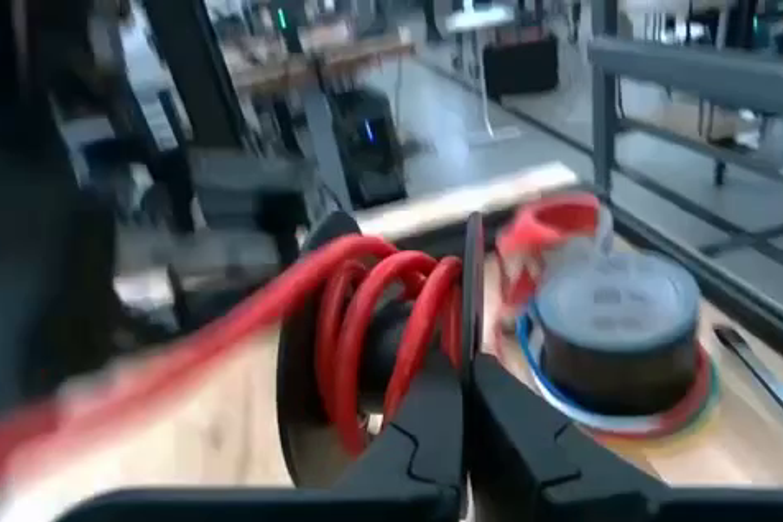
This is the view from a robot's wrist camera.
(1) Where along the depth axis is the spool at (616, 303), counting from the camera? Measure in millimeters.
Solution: about 372 mm
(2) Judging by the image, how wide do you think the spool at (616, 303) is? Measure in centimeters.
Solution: about 9.3 cm
